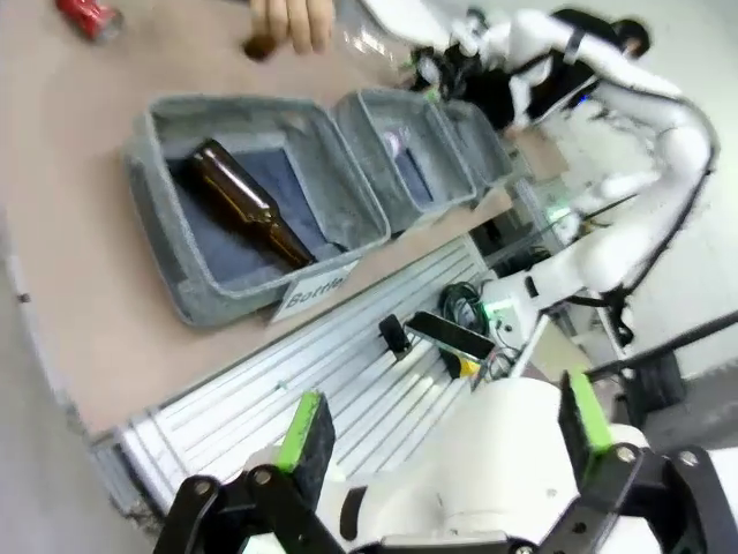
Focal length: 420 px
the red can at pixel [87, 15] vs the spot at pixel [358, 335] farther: the spot at pixel [358, 335]
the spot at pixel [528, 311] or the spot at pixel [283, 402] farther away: the spot at pixel [528, 311]
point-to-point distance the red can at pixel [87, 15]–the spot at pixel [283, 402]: 0.61m
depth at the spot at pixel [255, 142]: 0.53m
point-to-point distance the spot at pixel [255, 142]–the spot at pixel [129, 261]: 0.25m
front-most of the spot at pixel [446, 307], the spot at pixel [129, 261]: the spot at pixel [129, 261]
